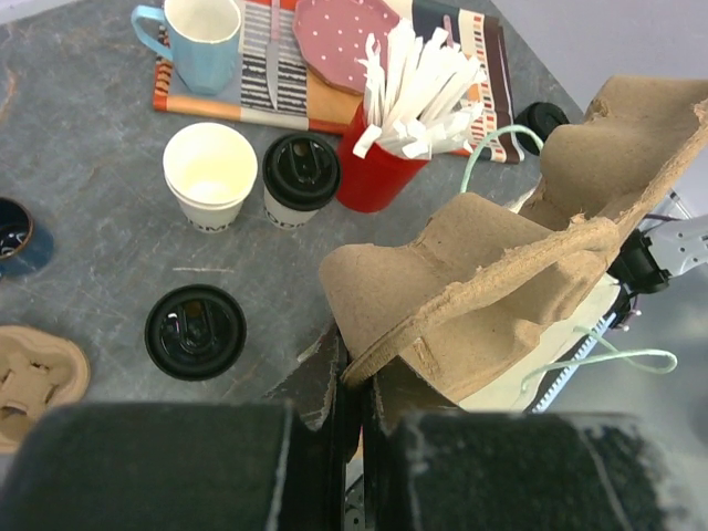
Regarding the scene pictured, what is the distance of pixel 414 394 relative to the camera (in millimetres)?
81

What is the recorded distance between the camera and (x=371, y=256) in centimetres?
11.2

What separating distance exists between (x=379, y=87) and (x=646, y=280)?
435mm

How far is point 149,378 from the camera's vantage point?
0.48 metres

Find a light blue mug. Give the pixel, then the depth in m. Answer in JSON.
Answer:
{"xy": [200, 44], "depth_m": 0.482}

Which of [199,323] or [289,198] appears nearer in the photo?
[199,323]

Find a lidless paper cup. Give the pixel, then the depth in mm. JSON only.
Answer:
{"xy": [210, 172], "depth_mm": 431}

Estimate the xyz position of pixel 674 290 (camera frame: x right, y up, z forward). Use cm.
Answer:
(56.4, -4.2, 77.1)

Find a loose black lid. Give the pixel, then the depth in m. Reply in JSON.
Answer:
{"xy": [196, 330], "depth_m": 0.390}

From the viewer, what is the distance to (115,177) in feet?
1.71

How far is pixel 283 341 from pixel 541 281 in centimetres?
42.7

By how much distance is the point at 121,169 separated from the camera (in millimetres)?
525

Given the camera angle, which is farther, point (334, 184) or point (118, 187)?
point (118, 187)

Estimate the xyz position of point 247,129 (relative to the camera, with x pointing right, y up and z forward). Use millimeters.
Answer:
(-155, 187, 591)

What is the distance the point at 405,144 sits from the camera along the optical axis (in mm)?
433

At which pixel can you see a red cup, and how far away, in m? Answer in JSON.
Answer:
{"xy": [377, 177], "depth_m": 0.517}

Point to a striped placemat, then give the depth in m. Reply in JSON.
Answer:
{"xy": [305, 100], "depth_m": 0.628}

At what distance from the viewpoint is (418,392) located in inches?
3.24

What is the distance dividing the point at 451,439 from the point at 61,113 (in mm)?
644

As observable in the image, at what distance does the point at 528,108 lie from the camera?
737 millimetres

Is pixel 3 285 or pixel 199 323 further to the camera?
pixel 3 285

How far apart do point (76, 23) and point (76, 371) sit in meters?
0.45
